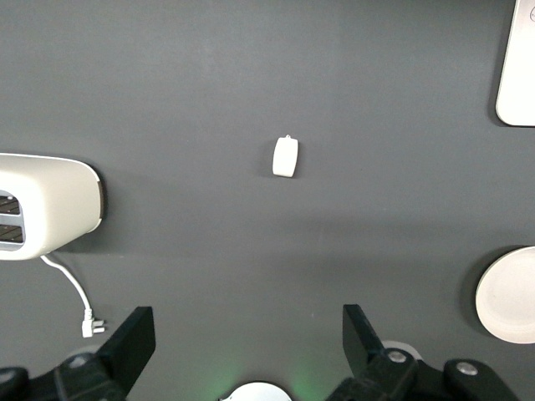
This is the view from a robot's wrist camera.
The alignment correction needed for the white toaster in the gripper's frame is 301 millimeters to the left and 36 millimeters up.
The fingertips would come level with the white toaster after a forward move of 286 millimeters.
